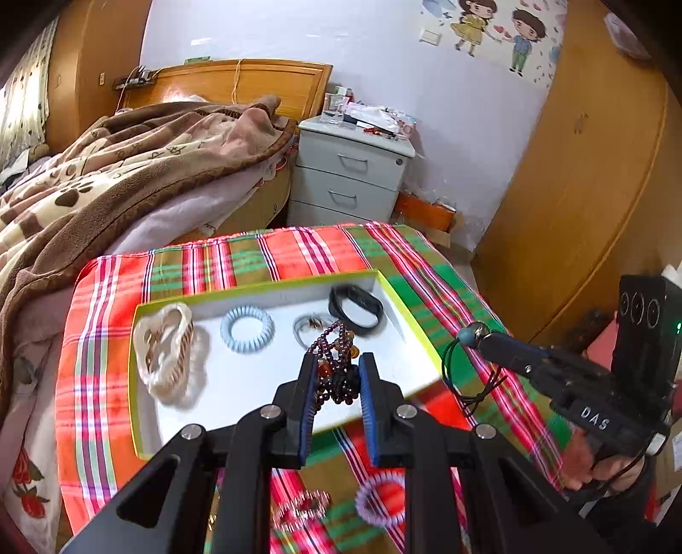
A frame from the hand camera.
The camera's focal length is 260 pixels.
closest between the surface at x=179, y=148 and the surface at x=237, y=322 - the surface at x=237, y=322
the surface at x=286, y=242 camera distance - 355 mm
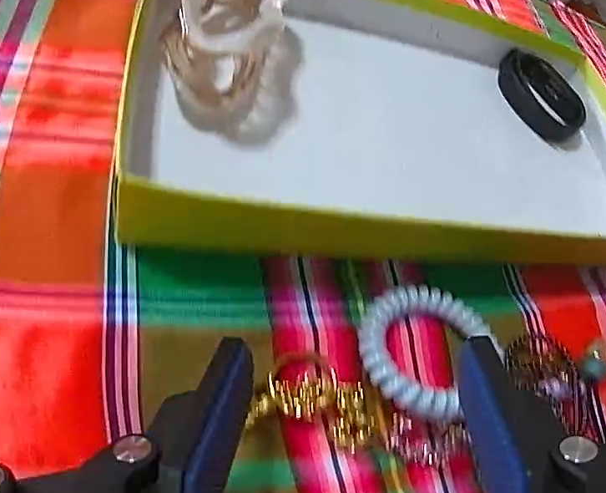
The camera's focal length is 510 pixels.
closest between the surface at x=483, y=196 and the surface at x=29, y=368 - the surface at x=29, y=368
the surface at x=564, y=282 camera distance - 224 mm
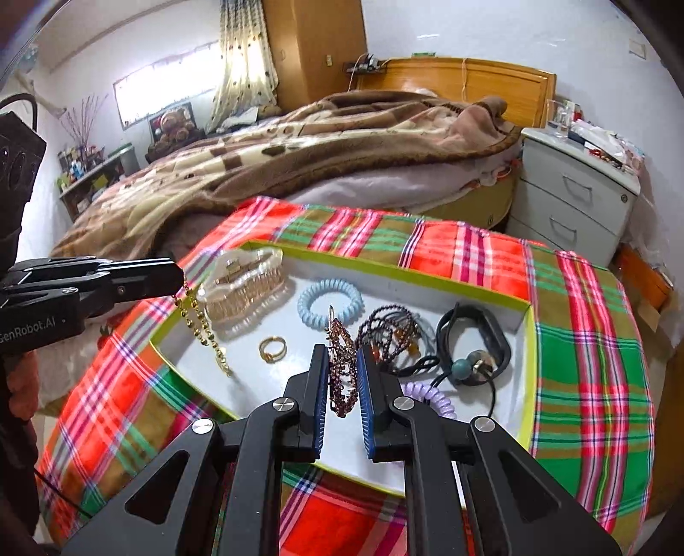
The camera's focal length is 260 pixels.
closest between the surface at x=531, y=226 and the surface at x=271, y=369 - the surface at x=271, y=369
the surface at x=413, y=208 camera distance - 577 mm
